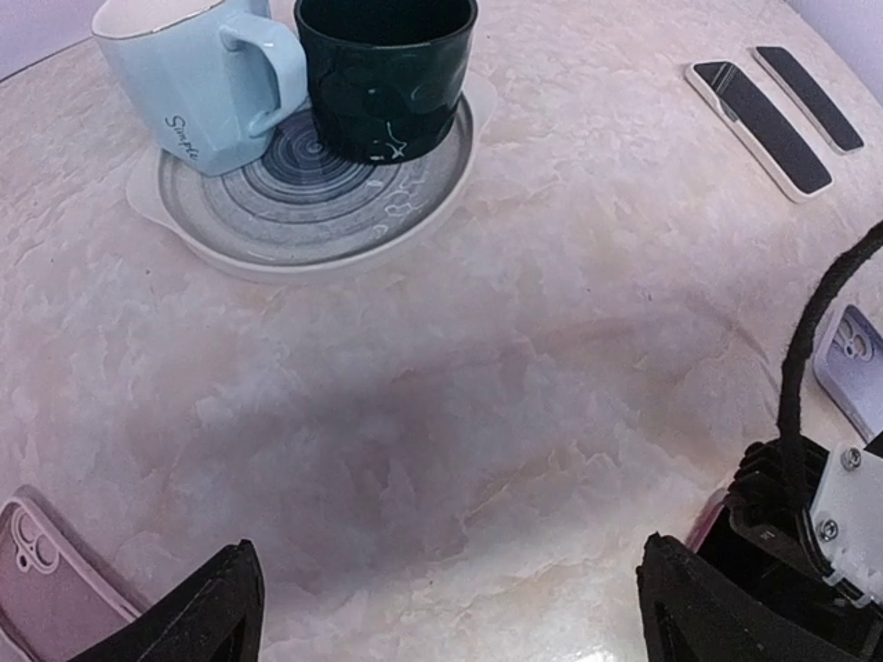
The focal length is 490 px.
- Suppose the robot spins its wrist half a turn around the camera's viewing axis. Would the black phone at pixel (722, 83) then appear left or right of the light blue mug at pixel (213, 72)?
- Left
- A shout from the camera bounces off each object. Which of the light blue mug at pixel (213, 72) or the black phone at pixel (722, 83) sends its echo back quicker?
- The light blue mug
- Suppose the black phone at pixel (722, 83) were carried across to the other side of the gripper. Would the gripper then be to the right of it, as the camera sees it?
- Yes
- From the wrist camera's view, on which side of the gripper, right or left, could another object sit while sharing the light blue mug at pixel (213, 72)'s side?
- Left
